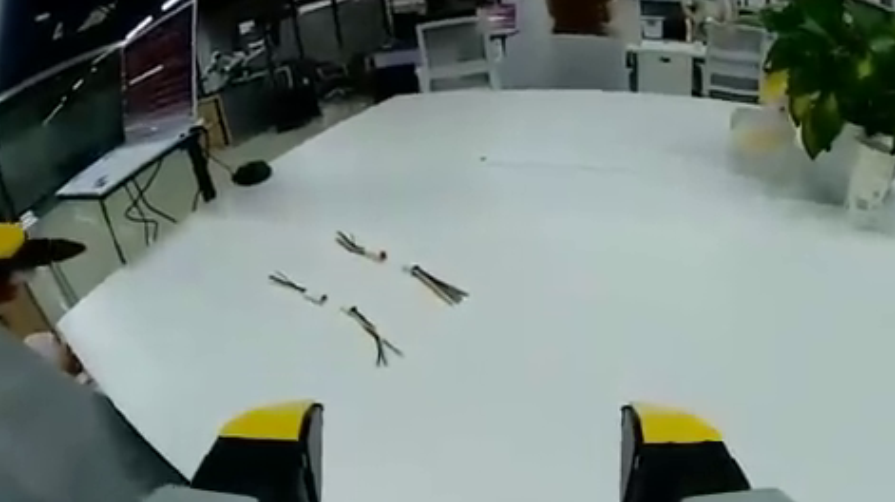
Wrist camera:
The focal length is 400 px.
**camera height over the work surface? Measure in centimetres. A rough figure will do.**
It's 23 centimetres up.

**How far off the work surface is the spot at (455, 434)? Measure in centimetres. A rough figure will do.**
It's 0 centimetres up.

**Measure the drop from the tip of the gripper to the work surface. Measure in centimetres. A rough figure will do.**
The drop is 12 centimetres.

